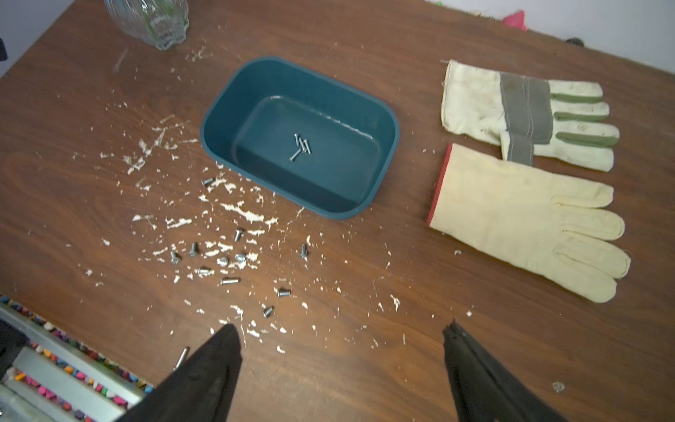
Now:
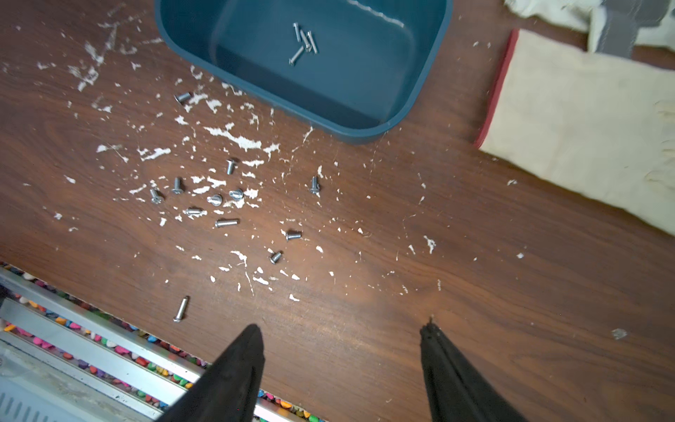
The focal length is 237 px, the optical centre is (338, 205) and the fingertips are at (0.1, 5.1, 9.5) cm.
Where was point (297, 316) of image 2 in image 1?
[282, 367]
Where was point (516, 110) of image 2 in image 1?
[454, 198]
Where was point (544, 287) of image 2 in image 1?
[491, 342]
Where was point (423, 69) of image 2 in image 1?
[384, 166]
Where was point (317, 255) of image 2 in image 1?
[303, 310]
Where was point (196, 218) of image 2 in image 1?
[204, 277]
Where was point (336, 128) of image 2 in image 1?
[320, 212]
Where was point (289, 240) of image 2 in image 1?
[280, 296]
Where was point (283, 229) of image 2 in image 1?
[276, 287]
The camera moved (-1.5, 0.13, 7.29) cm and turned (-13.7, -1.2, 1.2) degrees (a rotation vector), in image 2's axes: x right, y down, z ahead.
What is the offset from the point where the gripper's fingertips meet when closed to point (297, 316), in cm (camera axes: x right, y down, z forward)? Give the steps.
In image 1: (282, 367)
Lens distortion: small, but non-square pixels can throw off triangulation
Depth by eye ≈ 25.2 cm
Right of the camera ≈ -4.3 cm
Down from the camera ≈ 11.0 cm
From the fingertips = (right, down, depth) − fingertips = (-4.3, 11.0, 25.2) − (0.1, 5.1, 9.5) = (-4.4, 5.9, 15.7) cm
Between the fingers? no
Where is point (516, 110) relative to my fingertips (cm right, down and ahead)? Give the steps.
In image 1: (454, 198)
Lens distortion: small
Corrected for the turn = (454, 198) rotated by (13.7, 1.2, -1.2) degrees = (464, 137)
Shift in x = 464 − 516 = -52 px
Pixels from centre = 464 − 338 = 126 px
Depth = (focal length × move right − pixels from centre × move ahead) ÷ shift = (237 × (-1.5) − 126 × 7.29) ÷ (-52) = (-355.5 − 918.54) ÷ (-52) = -1274.04 ÷ (-52) = 24.5 cm
Right of the camera ≈ 18.4 cm
Down from the camera ≈ -9.1 cm
From the fingertips = (right, down, depth) − fingertips = (18.4, -9.1, 24.5) − (0.1, 5.1, 9.5) = (18.3, -14.2, 15.0) cm
Between the fingers? no
